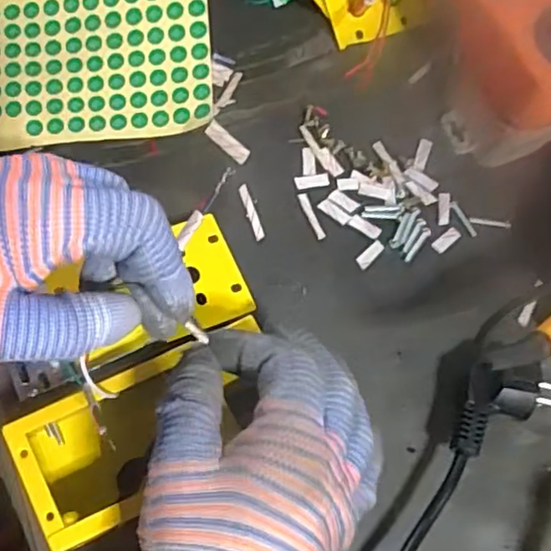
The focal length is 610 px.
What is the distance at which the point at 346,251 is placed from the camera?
364 mm

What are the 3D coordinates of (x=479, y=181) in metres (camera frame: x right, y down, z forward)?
(0.111, -0.052, 0.391)

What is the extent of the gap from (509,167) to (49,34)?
27.9 cm

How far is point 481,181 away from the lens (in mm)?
391

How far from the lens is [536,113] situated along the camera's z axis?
1.141 feet

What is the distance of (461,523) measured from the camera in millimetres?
327

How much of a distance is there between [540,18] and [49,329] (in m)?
0.296

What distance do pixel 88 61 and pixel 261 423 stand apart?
0.792 feet

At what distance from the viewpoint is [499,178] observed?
15.50 inches

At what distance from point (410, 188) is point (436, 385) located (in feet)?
0.373

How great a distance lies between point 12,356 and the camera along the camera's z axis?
0.649ft

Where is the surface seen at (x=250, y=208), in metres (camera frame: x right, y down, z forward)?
(-0.019, -0.036, 0.357)

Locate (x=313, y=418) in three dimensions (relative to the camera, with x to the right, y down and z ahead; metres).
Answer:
(0.011, 0.052, 0.224)

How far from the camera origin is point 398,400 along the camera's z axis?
13.59 inches

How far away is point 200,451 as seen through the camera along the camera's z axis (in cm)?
21.6

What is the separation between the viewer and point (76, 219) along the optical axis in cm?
19.8
